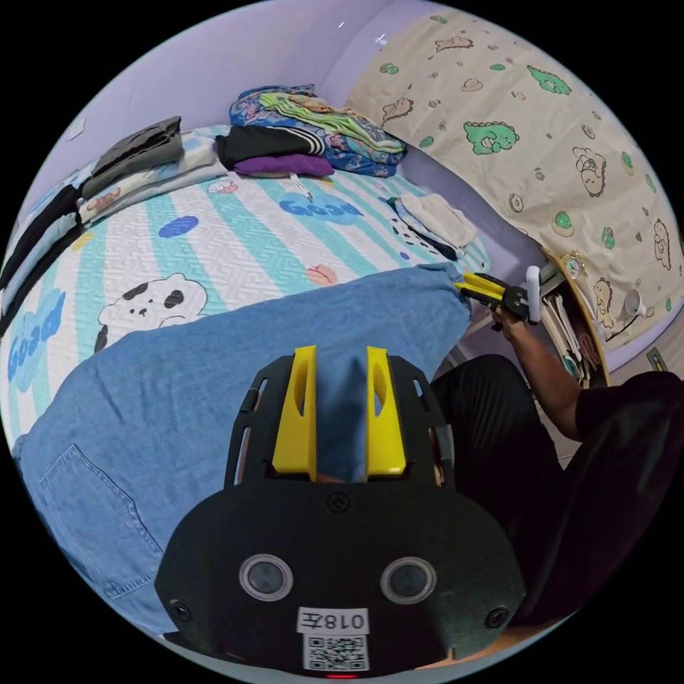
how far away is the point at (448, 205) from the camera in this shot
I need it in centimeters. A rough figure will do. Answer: 75
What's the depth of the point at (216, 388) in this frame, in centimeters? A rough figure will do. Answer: 17
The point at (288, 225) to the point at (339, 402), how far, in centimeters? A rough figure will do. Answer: 38
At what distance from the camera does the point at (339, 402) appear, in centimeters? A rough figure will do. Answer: 22
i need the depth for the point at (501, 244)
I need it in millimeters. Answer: 799
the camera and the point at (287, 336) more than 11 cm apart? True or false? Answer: true
